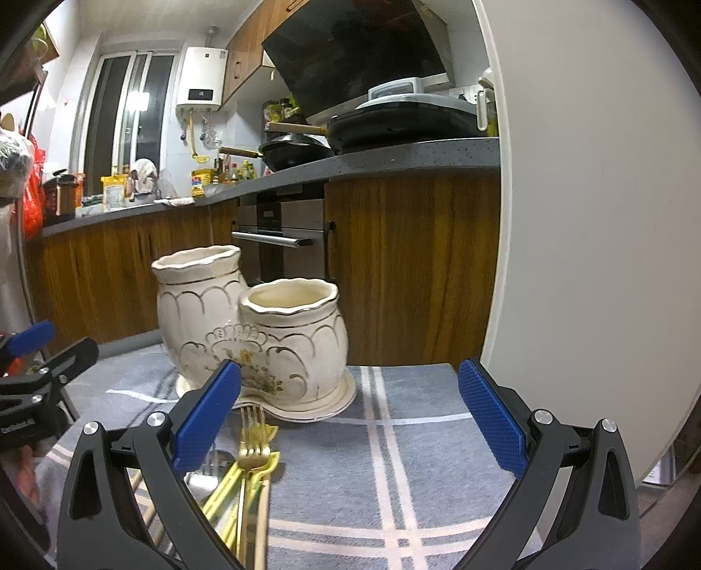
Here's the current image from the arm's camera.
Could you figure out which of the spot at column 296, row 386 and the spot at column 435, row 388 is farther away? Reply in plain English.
Seen from the camera, of the spot at column 296, row 386 and the spot at column 435, row 388 the further one is the spot at column 435, row 388.
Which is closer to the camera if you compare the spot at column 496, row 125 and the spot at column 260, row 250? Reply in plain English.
From the camera's viewpoint, the closer of the spot at column 496, row 125 and the spot at column 260, row 250 is the spot at column 496, row 125.
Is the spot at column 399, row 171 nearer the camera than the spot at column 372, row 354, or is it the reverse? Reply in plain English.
From the camera's viewpoint, the closer of the spot at column 399, row 171 and the spot at column 372, row 354 is the spot at column 399, row 171.
